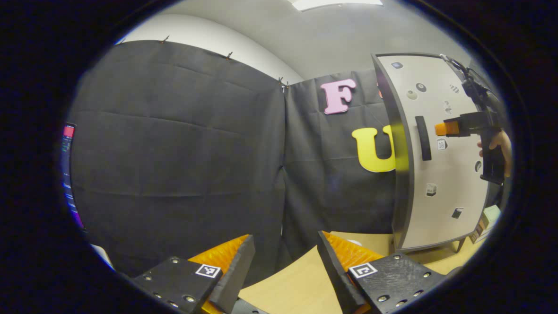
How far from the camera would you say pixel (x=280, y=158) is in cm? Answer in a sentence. The depth is 101.9 centimeters.
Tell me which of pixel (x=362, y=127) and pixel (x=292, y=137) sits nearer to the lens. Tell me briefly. Should be pixel (x=362, y=127).
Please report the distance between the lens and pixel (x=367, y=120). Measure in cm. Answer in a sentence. The camera is 67.4 centimeters from pixel (x=367, y=120).
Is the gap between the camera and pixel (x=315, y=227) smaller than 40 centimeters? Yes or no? No.
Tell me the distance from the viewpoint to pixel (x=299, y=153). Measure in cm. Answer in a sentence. Its depth is about 91.9 centimeters.
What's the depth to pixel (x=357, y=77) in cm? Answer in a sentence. It's 70.9 centimeters away.
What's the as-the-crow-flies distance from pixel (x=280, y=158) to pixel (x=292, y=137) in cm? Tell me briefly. Around 17.7 centimeters.
